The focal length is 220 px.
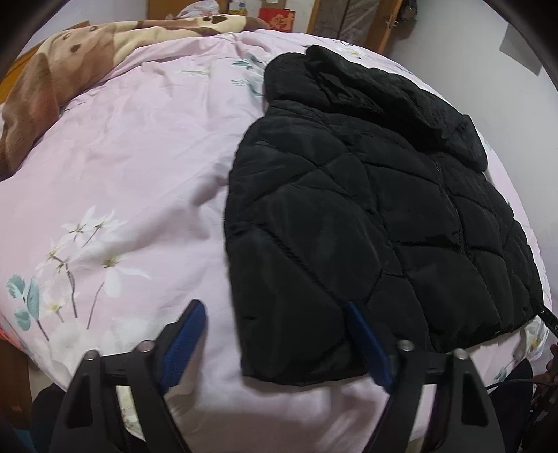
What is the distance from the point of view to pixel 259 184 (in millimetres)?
155

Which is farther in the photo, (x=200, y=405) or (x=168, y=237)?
(x=168, y=237)

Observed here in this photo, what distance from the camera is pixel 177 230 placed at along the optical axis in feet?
0.508

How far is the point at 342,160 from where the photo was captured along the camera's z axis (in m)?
0.183

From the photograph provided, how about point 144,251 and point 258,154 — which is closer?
point 144,251

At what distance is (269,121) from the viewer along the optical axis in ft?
0.677

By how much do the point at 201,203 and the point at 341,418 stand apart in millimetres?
202

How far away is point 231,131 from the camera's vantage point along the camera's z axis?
0.784 ft

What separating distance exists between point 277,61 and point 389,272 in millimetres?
366

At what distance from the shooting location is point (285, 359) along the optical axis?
98 mm

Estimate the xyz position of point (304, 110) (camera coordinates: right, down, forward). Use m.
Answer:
(0.035, -0.171, 0.237)

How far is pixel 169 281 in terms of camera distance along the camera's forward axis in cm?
13.7

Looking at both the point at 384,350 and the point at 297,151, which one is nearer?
the point at 384,350

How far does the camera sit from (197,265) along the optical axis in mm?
149

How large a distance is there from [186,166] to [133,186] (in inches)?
2.34

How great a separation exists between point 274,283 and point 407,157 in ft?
0.744

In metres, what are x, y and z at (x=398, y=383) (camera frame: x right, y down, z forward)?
(0.039, 0.045, 0.050)

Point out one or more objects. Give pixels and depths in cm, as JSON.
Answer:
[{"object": "jacket", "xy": [377, 216], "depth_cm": 16.7}, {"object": "pink quilt", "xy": [122, 181], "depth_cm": 17.8}]
